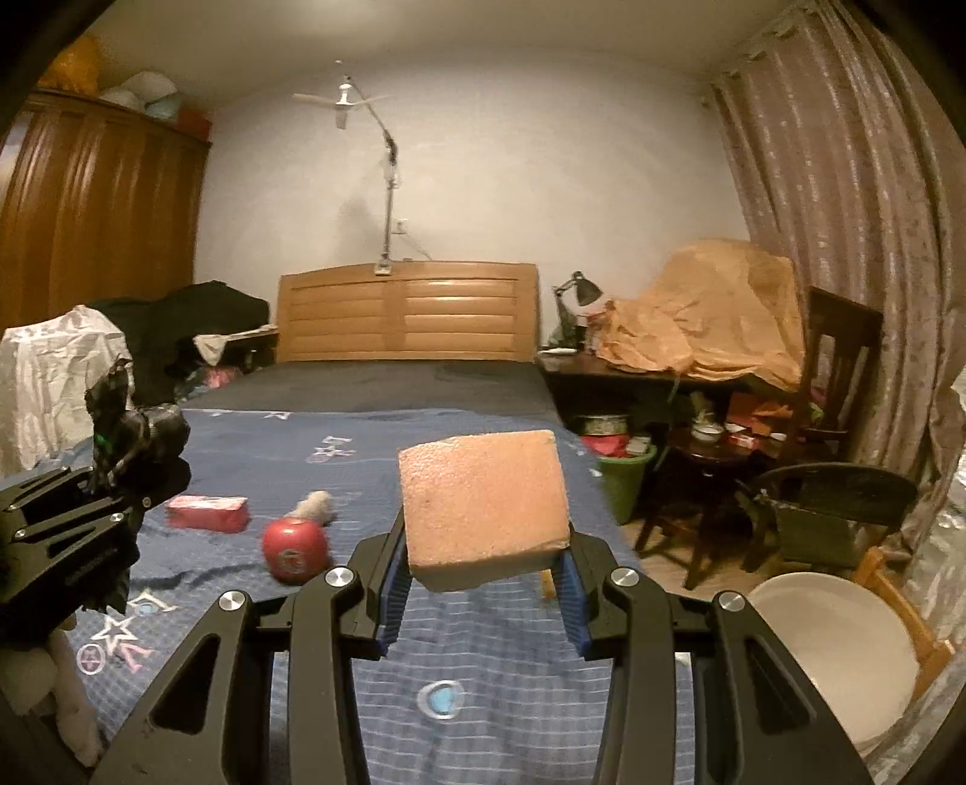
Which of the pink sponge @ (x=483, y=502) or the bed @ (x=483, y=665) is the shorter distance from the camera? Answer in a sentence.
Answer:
The nearer one is the pink sponge.
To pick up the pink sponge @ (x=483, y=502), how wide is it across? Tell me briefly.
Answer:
1.7 in wide.
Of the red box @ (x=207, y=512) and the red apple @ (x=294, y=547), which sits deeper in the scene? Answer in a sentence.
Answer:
The red box is further.
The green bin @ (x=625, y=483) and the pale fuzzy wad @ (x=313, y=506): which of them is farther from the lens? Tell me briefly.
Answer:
the green bin
